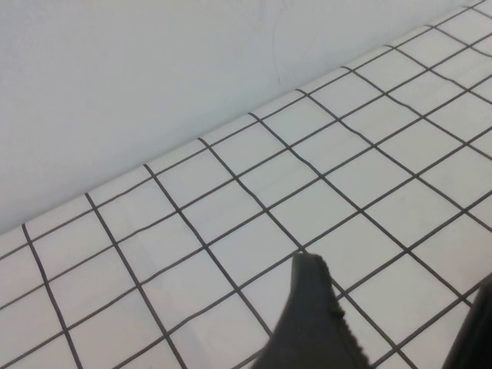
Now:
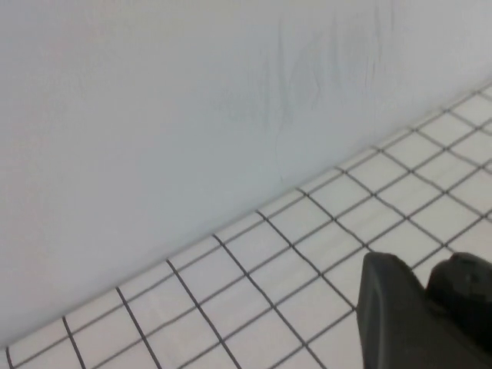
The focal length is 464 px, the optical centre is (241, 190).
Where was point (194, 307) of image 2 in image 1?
[174, 212]
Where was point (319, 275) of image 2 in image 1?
[319, 178]
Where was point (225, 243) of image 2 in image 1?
[212, 145]
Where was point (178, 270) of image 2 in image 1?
[157, 175]
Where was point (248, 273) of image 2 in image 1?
[238, 176]
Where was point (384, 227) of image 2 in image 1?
[396, 126]
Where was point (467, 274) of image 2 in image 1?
on the gripper
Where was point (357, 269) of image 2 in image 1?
[363, 171]
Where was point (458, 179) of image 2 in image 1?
[482, 76]
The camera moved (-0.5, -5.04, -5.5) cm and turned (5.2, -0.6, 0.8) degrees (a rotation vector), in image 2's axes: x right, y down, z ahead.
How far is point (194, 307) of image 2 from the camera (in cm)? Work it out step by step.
Same point in image 1: (174, 212)
Lens distortion: small
Without the rotation = (174, 212) rotated by (-5.2, 0.6, -0.8) degrees = (179, 255)
Shift in y = 255 - 307 = -52 px
Pixels from centre = 255 - 190 = 65 px
Depth = (focal length * move down - pixels from centre * move ahead) / shift = (464 * (-5.04) - 65 * (-5.5)) / (-52) = (-2338.56 - (-357.5)) / (-52) = -1981.06 / (-52) = 38.1 cm
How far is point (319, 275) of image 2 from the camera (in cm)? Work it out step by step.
Same point in image 1: (319, 178)
Lens distortion: small
Without the rotation = (319, 178) rotated by (-5.2, 0.6, -0.8) degrees = (324, 219)
Shift in y = 219 - 275 = -56 px
Pixels from centre = 219 - 190 = 29 px
Depth = (focal length * move down - pixels from centre * move ahead) / shift = (464 * (-5.04) - 29 * (-5.5)) / (-56) = (-2338.56 - (-159.5)) / (-56) = -2179.06 / (-56) = 38.9 cm
